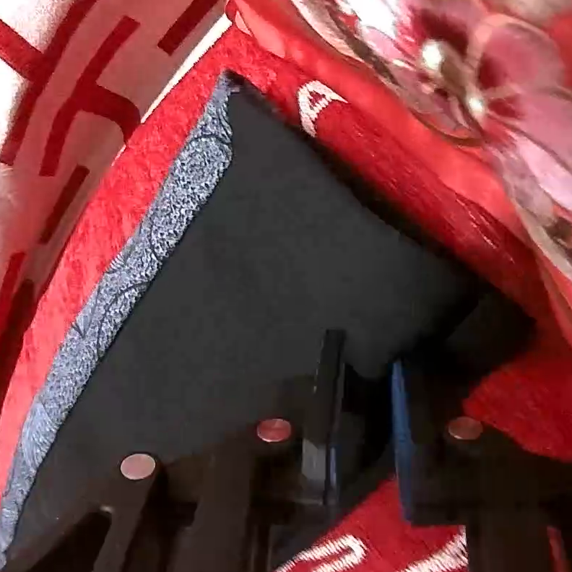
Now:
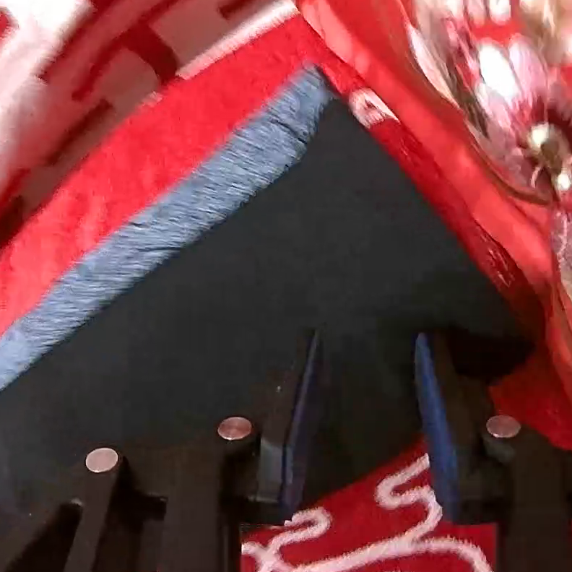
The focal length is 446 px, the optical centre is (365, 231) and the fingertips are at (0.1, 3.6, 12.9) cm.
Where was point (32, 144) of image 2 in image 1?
[18, 227]
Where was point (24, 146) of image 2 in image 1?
[12, 231]
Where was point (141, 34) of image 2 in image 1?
[91, 93]
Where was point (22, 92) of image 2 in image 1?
out of view
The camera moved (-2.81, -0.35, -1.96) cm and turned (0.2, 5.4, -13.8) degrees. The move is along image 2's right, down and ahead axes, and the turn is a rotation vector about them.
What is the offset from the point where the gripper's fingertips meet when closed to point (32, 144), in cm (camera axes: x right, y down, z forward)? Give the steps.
In image 1: (18, 227)
Lens distortion: too large to triangulate
Depth by eye: about 22.5 cm
Right of the camera: about -21.6 cm
Down from the camera: about -5.6 cm
Offset = (right, down, depth) - fingertips = (-21.6, -5.6, 22.5) - (0.1, 3.6, 12.9) = (-21.7, -9.2, 9.6) cm
Would the fingertips close on that exact spot? no
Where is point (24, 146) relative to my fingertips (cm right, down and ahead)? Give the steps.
In image 1: (12, 231)
Lens distortion: too large to triangulate
Depth by eye: about 22.2 cm
Right of the camera: about -22.0 cm
Down from the camera: about -5.4 cm
Offset = (right, down, depth) - fingertips = (-22.0, -5.4, 22.2) - (0.1, 3.6, 12.9) = (-22.1, -9.0, 9.3) cm
Would the fingertips close on that exact spot? no
